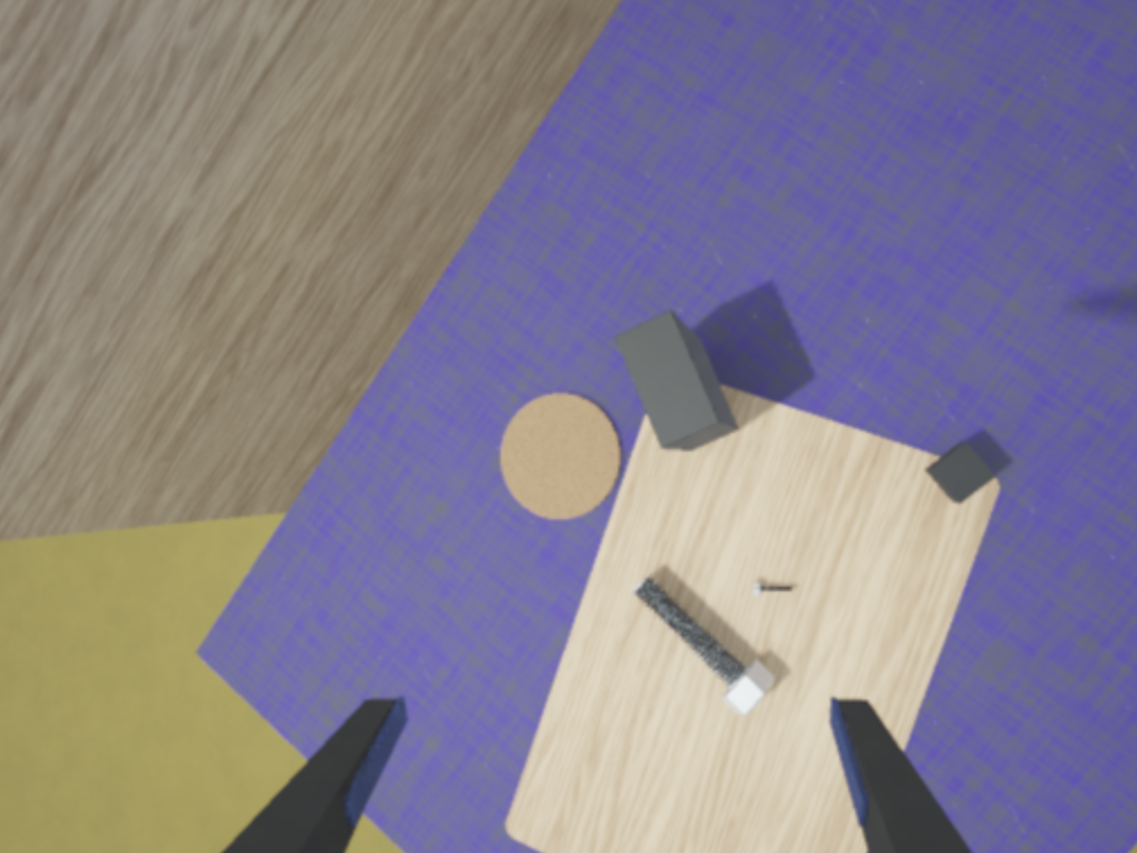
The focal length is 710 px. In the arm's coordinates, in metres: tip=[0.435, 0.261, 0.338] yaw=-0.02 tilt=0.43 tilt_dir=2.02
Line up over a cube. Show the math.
Cube: pixel (959, 472)
Where the gripper would land: (767, 524)
Offset right in the image ≈ 0.120 m
Offset up in the image ≈ 0.036 m
Image right, in the arm's axes = (cos(yaw), sin(yaw)) = (cos(-0.02), sin(-0.02)) = (1.000, -0.020)
Image up, in the arm's axes = (-sin(yaw), cos(yaw)) = (0.020, 1.000)
Move = offset right * image right + offset up * image up = 0.120 * (1.000, -0.020) + 0.036 * (0.020, 1.000) = (0.121, 0.034) m
Target = tip + move = (0.435, 0.261) + (0.121, 0.034) = (0.556, 0.295) m
Distance to move = sqrt(0.121^2 + 0.034^2) = 0.126 m
Already lined up (within 0.02 m)? 0.126 >= 0.02, so no
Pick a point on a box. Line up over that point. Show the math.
Box: pixel (675, 384)
Where the gripper would land: (767, 524)
Offset right in the image ≈ -0.044 m
Offset up in the image ≈ 0.086 m
Image right, in the arm's axes = (cos(yaw), sin(yaw)) = (cos(-0.02), sin(-0.02)) = (1.000, -0.020)
Image up, in the arm's axes = (-sin(yaw), cos(yaw)) = (0.020, 1.000)
Move = offset right * image right + offset up * image up = -0.044 * (1.000, -0.020) + 0.086 * (0.020, 1.000) = (-0.042, 0.087) m
Target = tip + move = (0.435, 0.261) + (-0.042, 0.087) = (0.393, 0.348) m
Distance to move = sqrt((-0.042)^2 + 0.087^2) = 0.097 m
Already lined up (within 0.02 m)? 0.097 >= 0.02, so no
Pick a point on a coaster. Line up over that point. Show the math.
Coaster: pixel (560, 456)
Where the gripper would land: (767, 524)
Offset right in the image ≈ -0.149 m
Offset up in the image ≈ 0.046 m
Image right, in the arm's axes = (cos(yaw), sin(yaw)) = (cos(-0.02), sin(-0.02)) = (1.000, -0.020)
Image up, in the arm's axes = (-sin(yaw), cos(yaw)) = (0.020, 1.000)
Move = offset right * image right + offset up * image up = -0.149 * (1.000, -0.020) + 0.046 * (0.020, 1.000) = (-0.148, 0.049) m
Target = tip + move = (0.435, 0.261) + (-0.148, 0.049) = (0.287, 0.310) m
Distance to move = sqrt((-0.148)^2 + 0.049^2) = 0.156 m
Already lined up (within 0.02 m)? 0.156 >= 0.02, so no
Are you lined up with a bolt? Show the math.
Bolt: pixel (714, 653)
Where the gripper would land: (767, 524)
Offset right in the image ≈ -0.033 m
Offset up in the image ≈ -0.084 m
Image right, in the arm's axes = (cos(yaw), sin(yaw)) = (cos(-0.02), sin(-0.02)) = (1.000, -0.020)
Image up, in the arm's axes = (-sin(yaw), cos(yaw)) = (0.020, 1.000)
Move = offset right * image right + offset up * image up = -0.033 * (1.000, -0.020) + (-0.084) * (0.020, 1.000) = (-0.035, -0.083) m
Target = tip + move = (0.435, 0.261) + (-0.035, -0.083) = (0.400, 0.178) m
Distance to move = sqrt((-0.035)^2 + (-0.083)^2) = 0.090 m
Lined up (within 0.02 m)? 0.090 >= 0.02, so no
